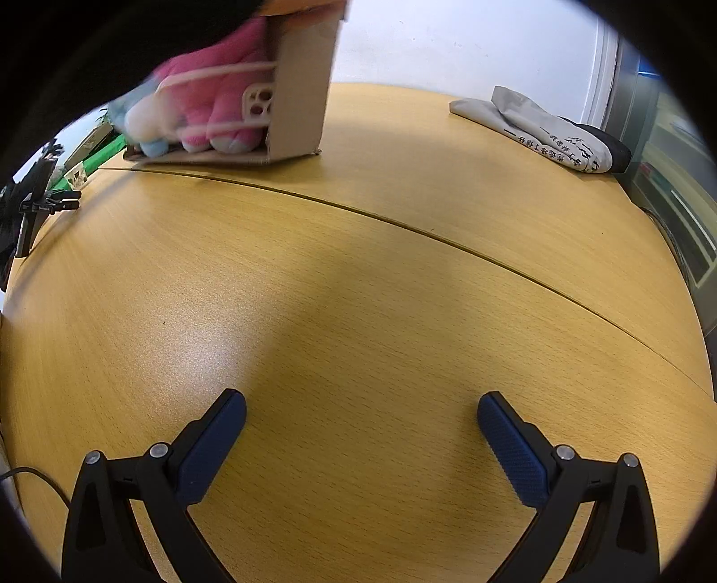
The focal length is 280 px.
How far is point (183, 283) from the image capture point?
6.27 inches

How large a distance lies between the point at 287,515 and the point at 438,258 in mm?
164

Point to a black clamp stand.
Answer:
[36, 211]

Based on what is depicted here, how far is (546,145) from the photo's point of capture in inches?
12.93

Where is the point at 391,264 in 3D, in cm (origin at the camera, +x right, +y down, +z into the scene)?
(2.0, -2.6, 16.8)

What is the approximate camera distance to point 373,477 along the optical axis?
0.318 feet

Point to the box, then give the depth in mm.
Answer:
[300,85], 190 mm

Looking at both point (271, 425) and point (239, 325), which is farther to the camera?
point (239, 325)

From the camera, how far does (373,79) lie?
71.9 centimetres

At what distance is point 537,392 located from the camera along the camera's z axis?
11.6 cm

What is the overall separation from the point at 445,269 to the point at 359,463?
0.121 metres

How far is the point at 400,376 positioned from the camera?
0.124m

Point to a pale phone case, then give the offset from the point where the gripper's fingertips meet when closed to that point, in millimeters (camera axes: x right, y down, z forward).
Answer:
[258, 106], offset (-95, -224, 65)

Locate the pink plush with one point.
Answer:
(211, 103)

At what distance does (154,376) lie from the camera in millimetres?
119

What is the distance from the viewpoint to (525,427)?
77 mm

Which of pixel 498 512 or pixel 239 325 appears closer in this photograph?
pixel 498 512

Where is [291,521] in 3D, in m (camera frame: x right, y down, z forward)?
(-0.027, 0.086, 0.084)

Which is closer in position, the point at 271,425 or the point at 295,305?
the point at 271,425

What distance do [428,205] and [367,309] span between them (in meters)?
0.116

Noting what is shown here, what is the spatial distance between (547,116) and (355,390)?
0.632 meters
